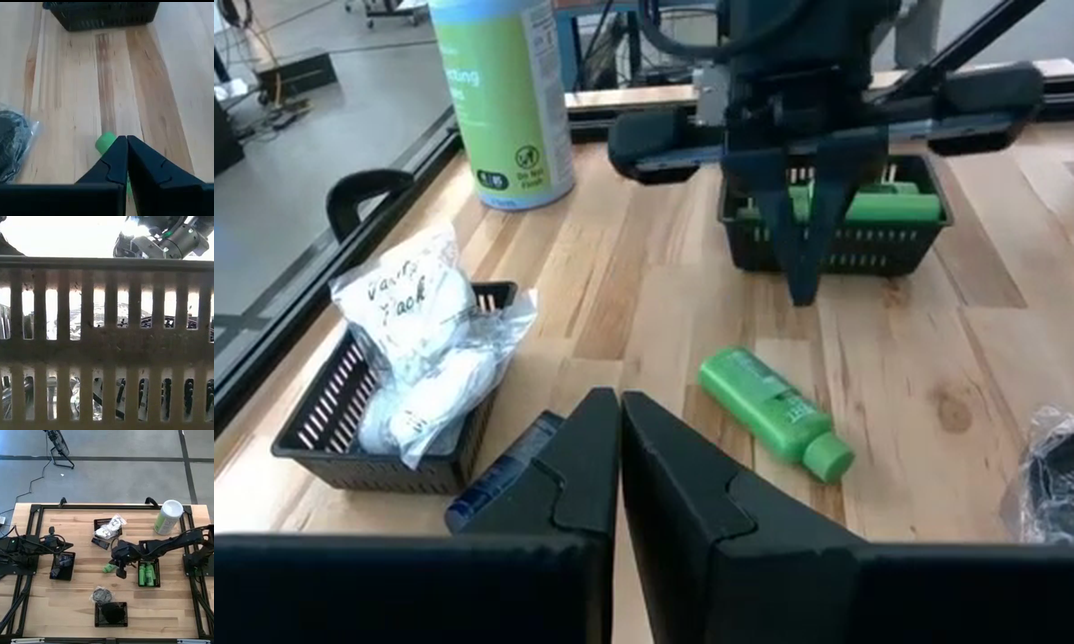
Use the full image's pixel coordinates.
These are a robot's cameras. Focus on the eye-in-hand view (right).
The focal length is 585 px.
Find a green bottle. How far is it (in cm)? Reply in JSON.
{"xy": [774, 408], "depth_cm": 33.0}
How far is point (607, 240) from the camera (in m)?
0.545
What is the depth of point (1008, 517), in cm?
28.5
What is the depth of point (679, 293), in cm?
46.5
